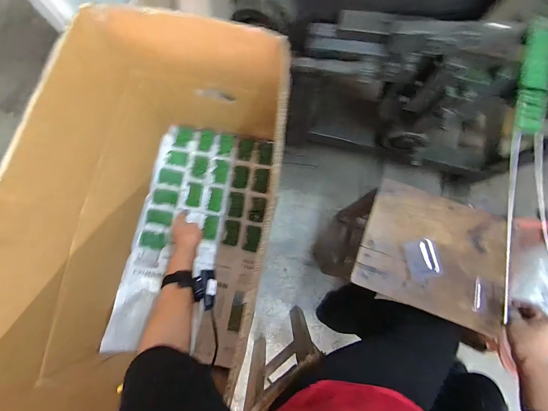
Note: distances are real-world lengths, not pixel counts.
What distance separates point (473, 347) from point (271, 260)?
73.1 cm

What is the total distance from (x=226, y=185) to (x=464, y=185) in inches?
42.63

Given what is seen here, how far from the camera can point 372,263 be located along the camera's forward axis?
2.031 ft

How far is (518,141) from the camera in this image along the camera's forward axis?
0.435 meters

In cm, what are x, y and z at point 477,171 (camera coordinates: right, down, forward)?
(82.6, -13.9, 111.6)

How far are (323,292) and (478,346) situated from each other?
1.666 ft

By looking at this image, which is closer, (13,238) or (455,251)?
(13,238)

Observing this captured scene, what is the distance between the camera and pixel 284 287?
3.582 ft

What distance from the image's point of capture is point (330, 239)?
3.550ft

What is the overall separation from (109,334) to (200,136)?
53.2 cm

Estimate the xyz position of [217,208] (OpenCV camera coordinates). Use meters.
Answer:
(-0.153, 0.008, 0.740)

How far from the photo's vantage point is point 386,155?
3.853 ft

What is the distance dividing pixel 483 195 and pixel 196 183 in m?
1.117

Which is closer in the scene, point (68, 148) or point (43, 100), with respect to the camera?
point (43, 100)

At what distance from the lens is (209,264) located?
0.716 m

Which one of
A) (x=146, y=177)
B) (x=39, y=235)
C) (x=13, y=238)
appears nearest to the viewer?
(x=13, y=238)

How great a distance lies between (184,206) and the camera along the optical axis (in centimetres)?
73.2

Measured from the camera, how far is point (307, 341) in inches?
30.79

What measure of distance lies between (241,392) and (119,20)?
0.884 m

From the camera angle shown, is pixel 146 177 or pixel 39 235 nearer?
pixel 39 235

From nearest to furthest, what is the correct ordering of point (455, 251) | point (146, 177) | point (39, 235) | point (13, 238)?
point (13, 238), point (39, 235), point (455, 251), point (146, 177)

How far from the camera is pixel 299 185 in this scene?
3.600 feet

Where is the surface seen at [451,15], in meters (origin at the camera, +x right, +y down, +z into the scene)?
(0.308, -0.329, 0.477)
